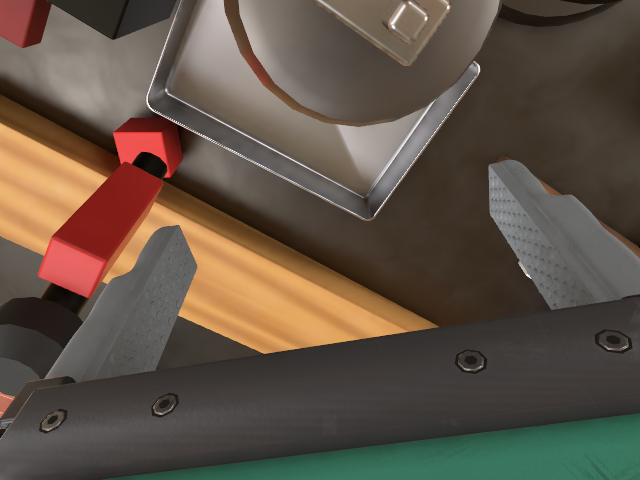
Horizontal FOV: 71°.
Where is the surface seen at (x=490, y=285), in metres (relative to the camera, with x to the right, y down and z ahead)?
(0.230, 0.062, 0.609)

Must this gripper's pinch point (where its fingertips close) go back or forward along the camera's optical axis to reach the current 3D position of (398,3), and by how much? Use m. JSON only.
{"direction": "back", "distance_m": 0.064}

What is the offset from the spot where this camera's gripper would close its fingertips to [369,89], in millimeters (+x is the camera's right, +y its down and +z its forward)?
(14, -48, 3)

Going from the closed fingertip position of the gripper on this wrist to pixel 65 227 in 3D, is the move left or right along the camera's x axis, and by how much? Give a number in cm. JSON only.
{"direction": "left", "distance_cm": 14.1}

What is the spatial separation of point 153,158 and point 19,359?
157 mm

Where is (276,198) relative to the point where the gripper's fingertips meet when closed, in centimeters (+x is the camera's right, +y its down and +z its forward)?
(-5.7, -4.2, 37.9)

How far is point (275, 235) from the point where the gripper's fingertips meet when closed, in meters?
0.411

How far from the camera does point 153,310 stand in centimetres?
13.7

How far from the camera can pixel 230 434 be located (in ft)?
0.223

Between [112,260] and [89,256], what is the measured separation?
0.024m

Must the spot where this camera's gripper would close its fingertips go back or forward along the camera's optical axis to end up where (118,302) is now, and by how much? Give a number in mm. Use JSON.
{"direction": "back", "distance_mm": 36}

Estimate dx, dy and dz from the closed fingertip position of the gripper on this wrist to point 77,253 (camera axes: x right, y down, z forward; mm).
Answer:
(-132, 15, 73)

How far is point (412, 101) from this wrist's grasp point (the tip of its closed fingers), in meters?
0.055

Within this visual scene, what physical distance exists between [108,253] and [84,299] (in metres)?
0.051

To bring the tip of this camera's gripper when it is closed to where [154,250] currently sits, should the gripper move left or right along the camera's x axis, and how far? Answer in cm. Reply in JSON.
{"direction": "left", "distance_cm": 6.0}

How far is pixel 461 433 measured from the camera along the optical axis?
0.062m

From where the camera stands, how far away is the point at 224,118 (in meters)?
0.488

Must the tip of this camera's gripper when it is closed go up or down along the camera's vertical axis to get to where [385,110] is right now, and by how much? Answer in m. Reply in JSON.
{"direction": "up", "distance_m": 0.042}

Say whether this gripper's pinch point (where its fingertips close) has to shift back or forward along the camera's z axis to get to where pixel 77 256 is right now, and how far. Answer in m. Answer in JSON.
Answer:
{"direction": "forward", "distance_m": 0.074}

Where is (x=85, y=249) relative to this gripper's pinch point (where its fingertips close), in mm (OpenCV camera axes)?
(-129, 13, 74)
